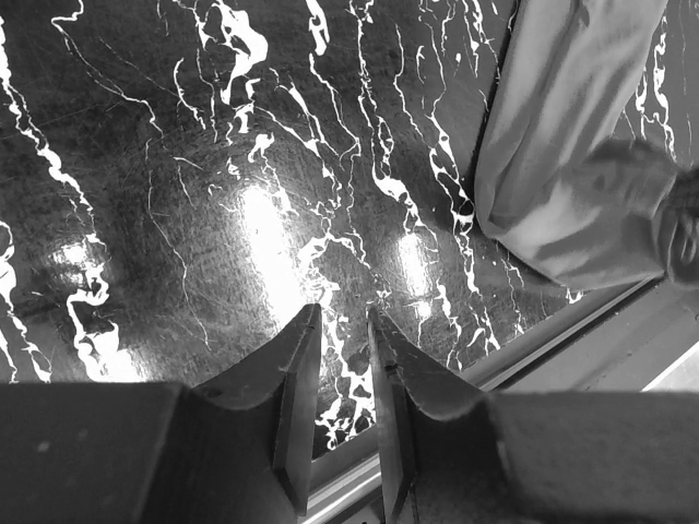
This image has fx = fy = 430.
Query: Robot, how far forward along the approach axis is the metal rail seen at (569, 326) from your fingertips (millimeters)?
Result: ~165 millimeters.
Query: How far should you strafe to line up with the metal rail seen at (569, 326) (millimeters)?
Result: Right by 237 millimeters.
